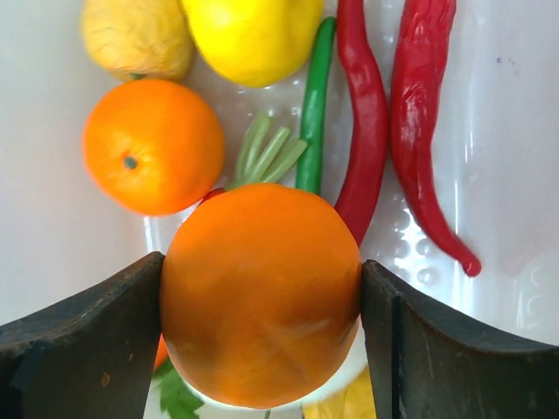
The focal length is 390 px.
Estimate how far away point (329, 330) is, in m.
0.12
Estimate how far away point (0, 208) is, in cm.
18.5
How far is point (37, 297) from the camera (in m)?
0.20
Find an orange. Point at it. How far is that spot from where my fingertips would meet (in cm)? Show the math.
Where the fingertips would meet: at (263, 264), depth ~ 14.9 cm
Orange: at (259, 285), depth ~ 11.2 cm
Ahead = object depth - fingertip depth = 11.2 - 14.9 = -3.7 cm
Right of the fingertips ~ 0.0 cm
Down from the fingertips ~ 0.2 cm
Total distance = sqrt(ahead**2 + right**2 + down**2) = sqrt((-3.7)**2 + 0.0**2 + 0.2**2) = 3.7 cm
